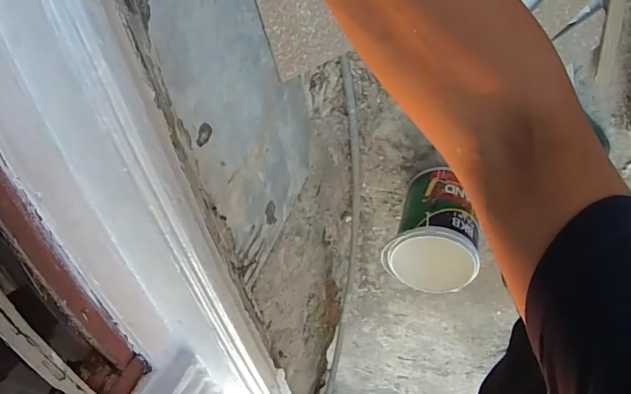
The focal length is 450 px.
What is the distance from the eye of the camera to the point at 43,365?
0.398 metres

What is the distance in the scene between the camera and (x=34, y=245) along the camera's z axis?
1.281ft

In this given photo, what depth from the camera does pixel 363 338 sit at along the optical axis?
1553mm

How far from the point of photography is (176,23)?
0.458 meters

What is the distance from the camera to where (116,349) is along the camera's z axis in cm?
52.9

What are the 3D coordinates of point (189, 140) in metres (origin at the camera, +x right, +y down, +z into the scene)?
(-0.146, -0.065, 0.508)

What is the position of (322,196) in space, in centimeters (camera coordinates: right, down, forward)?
(1.5, -0.1, 96.1)

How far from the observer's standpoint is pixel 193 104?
1.668ft

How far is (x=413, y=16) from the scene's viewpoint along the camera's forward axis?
19.4 cm

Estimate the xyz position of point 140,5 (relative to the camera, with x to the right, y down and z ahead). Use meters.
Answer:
(-0.174, -0.195, 0.404)

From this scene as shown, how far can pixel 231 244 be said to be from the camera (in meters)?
0.636

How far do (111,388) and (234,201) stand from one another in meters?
0.313

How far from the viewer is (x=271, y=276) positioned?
76.8cm
